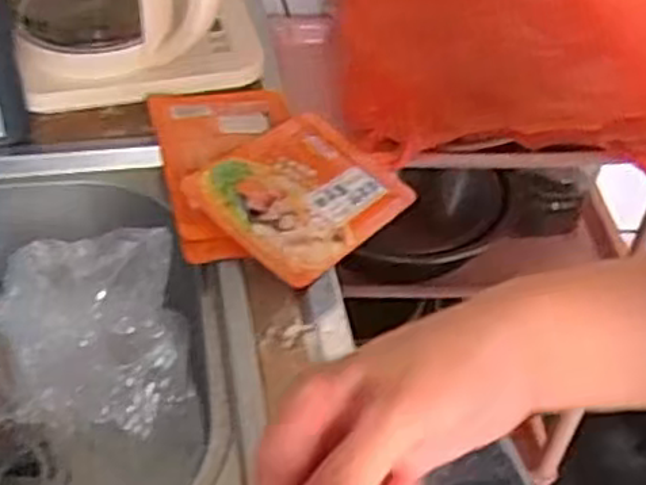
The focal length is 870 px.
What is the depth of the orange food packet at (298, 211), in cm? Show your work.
Endpoints: (182, 190), (415, 199)
Physical size ≈ 18.1 cm
Size in the image = sqrt((415 - 182)^2 + (199 - 190)^2) = 233 px
Depth = focal length * physical size / size in the image = 870 * 18.1 / 233 = 67.6 cm
